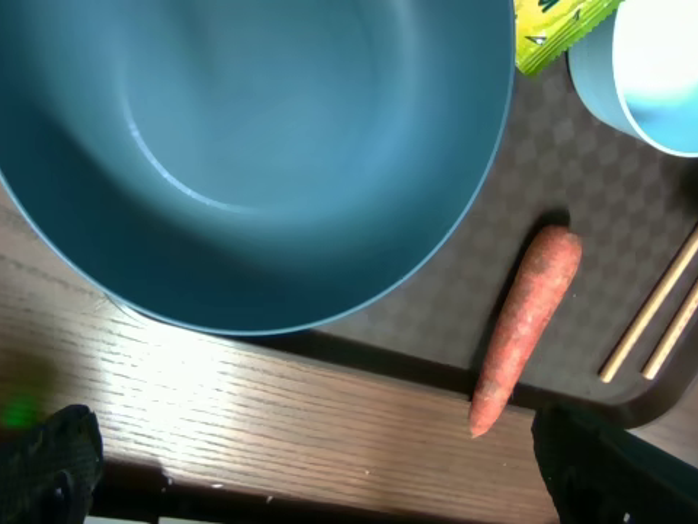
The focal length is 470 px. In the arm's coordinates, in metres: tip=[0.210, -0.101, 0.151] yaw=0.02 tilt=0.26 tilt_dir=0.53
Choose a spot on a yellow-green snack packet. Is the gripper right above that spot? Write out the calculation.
Yellow-green snack packet: pixel (557, 22)
Spot straight below the gripper: (243, 235)
Offset right in the image ≈ 0.136 m
Offset up in the image ≈ 0.096 m
Image right, in the arm's axes = (cos(yaw), sin(yaw)) = (cos(0.02), sin(0.02)) = (1.000, 0.020)
Image up, in the arm's axes = (-sin(yaw), cos(yaw)) = (-0.020, 1.000)
Move = offset right * image right + offset up * image up = 0.136 * (1.000, 0.020) + 0.096 * (-0.020, 1.000) = (0.134, 0.099) m
Goal = tip + move = (0.210, -0.101) + (0.134, 0.099) = (0.344, -0.002) m
Length of the move = sqrt(0.134^2 + 0.099^2) = 0.167 m
Lined up (within 0.02 m)? 0.167 >= 0.02, so no
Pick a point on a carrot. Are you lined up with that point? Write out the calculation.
Carrot: pixel (550, 262)
Spot straight below the gripper: (243, 235)
Offset right in the image ≈ 0.166 m
Offset up in the image ≈ -0.020 m
Image right, in the arm's axes = (cos(yaw), sin(yaw)) = (cos(0.02), sin(0.02)) = (1.000, 0.020)
Image up, in the arm's axes = (-sin(yaw), cos(yaw)) = (-0.020, 1.000)
Move = offset right * image right + offset up * image up = 0.166 * (1.000, 0.020) + (-0.020) * (-0.020, 1.000) = (0.166, -0.017) m
Goal = tip + move = (0.210, -0.101) + (0.166, -0.017) = (0.376, -0.118) m
Length of the move = sqrt(0.166^2 + (-0.017)^2) = 0.167 m
Lined up (within 0.02 m)? 0.167 >= 0.02, so no
